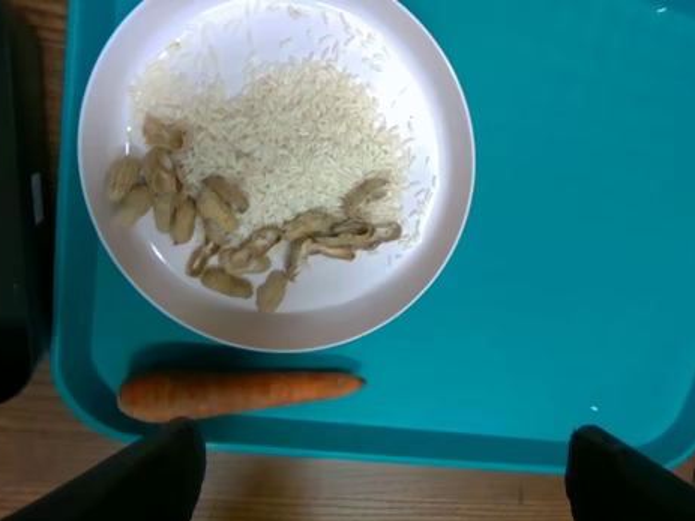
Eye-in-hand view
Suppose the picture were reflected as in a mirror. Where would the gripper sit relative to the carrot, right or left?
left

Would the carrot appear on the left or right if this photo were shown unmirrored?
left

